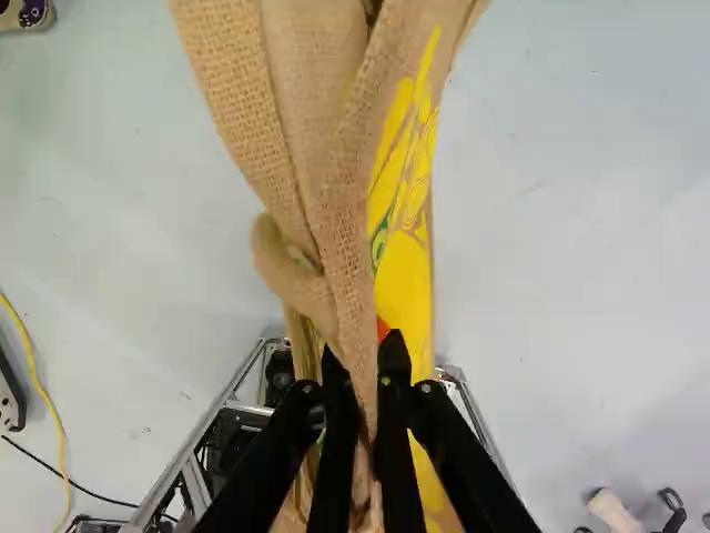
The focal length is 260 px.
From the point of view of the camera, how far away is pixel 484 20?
1.662ft

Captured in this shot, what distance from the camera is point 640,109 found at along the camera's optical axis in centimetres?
55.1

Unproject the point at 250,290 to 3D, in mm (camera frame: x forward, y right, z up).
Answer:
(737, -322, -36)

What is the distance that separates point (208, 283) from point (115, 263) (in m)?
0.252

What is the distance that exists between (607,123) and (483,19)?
34.8 centimetres

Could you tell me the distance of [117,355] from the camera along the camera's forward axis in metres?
0.815

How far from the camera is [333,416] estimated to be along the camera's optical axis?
0.113 metres

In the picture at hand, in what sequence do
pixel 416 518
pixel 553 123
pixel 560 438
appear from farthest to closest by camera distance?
pixel 560 438 > pixel 553 123 > pixel 416 518

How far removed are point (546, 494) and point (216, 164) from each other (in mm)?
1547

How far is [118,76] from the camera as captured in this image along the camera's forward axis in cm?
56.1

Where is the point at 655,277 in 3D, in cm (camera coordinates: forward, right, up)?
(68.3, 76.2, 0.2)

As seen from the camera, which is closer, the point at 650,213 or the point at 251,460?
the point at 251,460

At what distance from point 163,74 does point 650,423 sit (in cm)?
169.7

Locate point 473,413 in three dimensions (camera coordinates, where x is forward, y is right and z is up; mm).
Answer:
(608, 245, -312)

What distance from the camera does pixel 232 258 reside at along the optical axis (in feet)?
2.305

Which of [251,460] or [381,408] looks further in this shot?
[381,408]

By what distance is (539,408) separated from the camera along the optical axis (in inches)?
33.38

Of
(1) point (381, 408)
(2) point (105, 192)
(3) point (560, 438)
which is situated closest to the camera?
(1) point (381, 408)

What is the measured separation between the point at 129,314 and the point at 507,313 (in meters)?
1.083

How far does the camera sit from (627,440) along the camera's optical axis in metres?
0.883

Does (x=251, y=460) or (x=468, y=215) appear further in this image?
(x=468, y=215)

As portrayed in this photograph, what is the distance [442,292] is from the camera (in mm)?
718

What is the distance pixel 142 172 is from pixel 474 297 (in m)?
0.891
